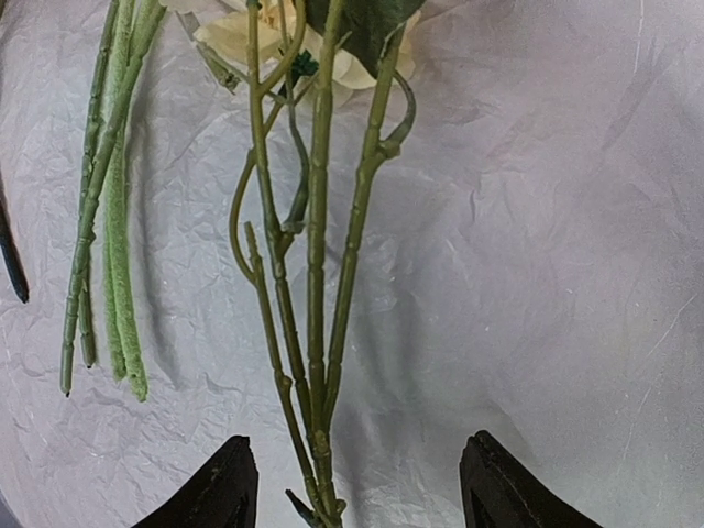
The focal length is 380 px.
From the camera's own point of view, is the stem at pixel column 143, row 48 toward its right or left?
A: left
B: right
A
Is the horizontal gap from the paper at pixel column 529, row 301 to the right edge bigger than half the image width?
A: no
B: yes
A
